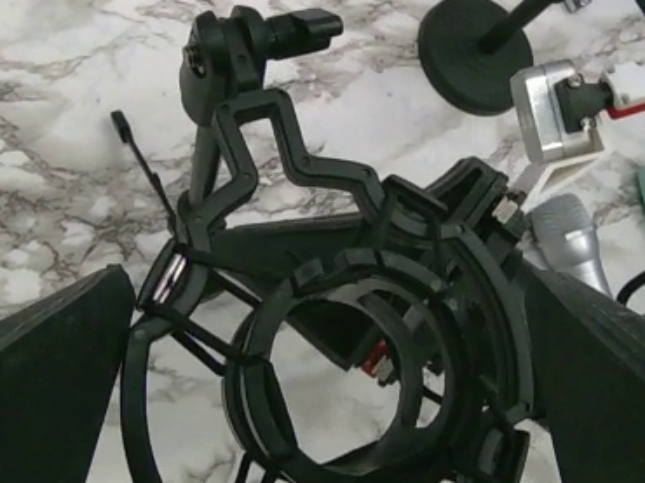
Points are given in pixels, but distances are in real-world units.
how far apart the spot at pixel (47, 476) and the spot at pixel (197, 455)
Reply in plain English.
~0.339 m
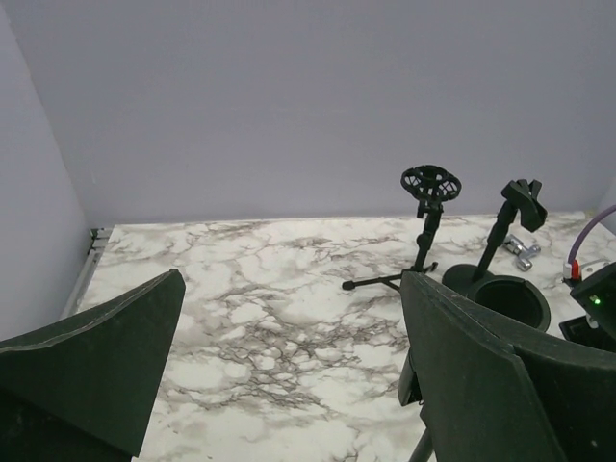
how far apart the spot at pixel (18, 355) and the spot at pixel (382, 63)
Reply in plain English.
~0.691 m
